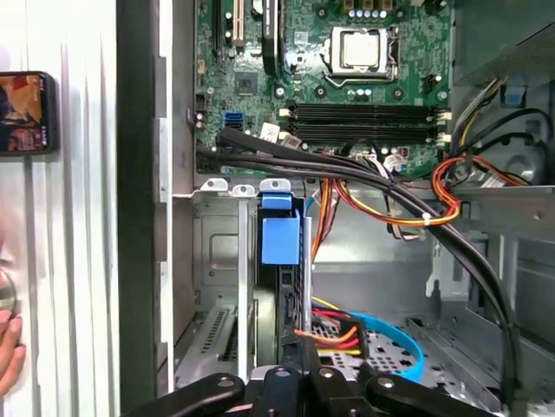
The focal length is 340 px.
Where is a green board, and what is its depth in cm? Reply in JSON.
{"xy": [425, 34], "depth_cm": 32.7}
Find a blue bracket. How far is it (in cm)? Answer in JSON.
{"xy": [280, 232], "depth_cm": 19.3}
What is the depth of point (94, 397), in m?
0.358
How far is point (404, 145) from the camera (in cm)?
33.1
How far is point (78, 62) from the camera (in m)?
0.340
